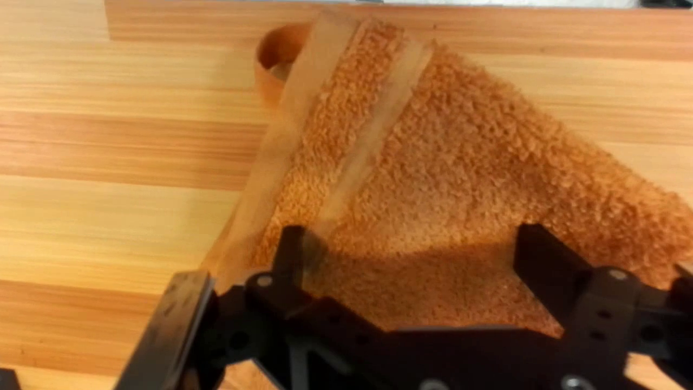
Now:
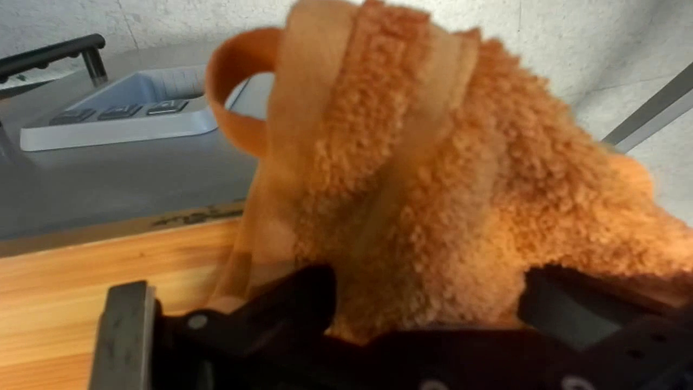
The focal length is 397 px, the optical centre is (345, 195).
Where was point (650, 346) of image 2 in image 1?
on the gripper
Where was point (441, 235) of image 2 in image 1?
moved
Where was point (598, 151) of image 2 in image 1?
moved
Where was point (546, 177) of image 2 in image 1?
moved
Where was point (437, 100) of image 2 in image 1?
moved
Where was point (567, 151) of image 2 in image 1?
moved
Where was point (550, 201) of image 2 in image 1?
moved
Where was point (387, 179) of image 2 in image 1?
moved
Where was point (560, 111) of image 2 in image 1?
moved
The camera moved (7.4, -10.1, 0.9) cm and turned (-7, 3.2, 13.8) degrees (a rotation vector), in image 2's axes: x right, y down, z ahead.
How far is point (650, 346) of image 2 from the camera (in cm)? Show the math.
In image 1: it moves with the camera, so can't triangulate
Depth ~ 7.7 cm
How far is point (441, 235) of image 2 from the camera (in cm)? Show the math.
In image 1: it moved, so can't triangulate
Depth ~ 10.4 cm
